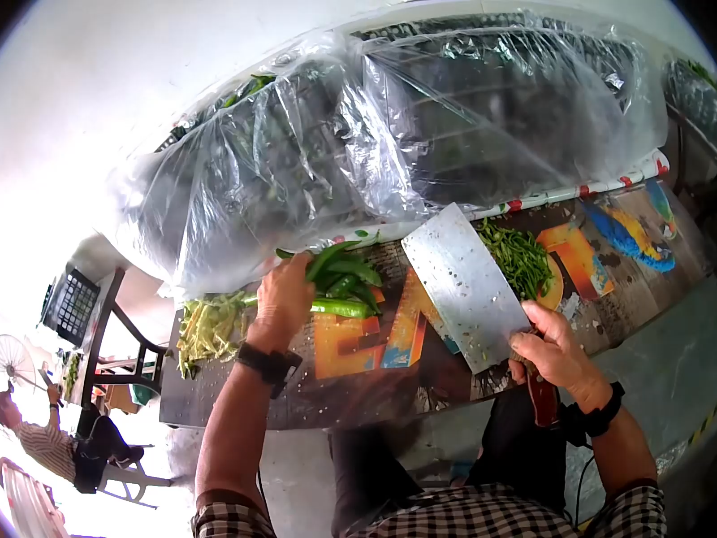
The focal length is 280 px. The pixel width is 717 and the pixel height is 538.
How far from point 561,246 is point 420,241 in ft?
0.773

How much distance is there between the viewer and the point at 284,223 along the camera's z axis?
466 mm

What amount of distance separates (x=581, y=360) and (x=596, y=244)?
223mm

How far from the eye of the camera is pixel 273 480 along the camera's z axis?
2.849 ft

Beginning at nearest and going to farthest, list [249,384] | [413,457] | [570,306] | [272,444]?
[249,384] → [570,306] → [413,457] → [272,444]

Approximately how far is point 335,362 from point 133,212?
0.374m

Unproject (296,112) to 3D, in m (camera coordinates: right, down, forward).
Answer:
(-0.082, -0.209, 0.318)

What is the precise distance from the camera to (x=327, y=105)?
326 millimetres

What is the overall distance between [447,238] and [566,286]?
0.645 feet

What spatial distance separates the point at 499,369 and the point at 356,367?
18.3cm

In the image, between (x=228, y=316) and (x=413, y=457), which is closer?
(x=228, y=316)

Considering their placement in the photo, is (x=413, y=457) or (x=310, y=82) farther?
(x=413, y=457)

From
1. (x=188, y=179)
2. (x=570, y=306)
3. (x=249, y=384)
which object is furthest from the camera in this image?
(x=188, y=179)

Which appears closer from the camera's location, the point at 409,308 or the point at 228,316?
the point at 409,308

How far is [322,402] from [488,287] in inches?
9.83

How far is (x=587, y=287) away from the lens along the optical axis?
28.5 centimetres

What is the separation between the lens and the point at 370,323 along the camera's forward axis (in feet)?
1.218

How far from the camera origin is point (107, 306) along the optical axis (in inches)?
32.58

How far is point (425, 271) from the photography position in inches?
12.08

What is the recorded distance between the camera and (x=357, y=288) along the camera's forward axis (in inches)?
15.85

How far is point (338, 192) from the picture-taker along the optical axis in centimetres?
45.6

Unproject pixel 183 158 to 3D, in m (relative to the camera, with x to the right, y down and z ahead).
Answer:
(-0.247, -0.159, 0.311)

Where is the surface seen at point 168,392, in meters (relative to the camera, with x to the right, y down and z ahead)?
(-0.383, 0.247, 0.417)
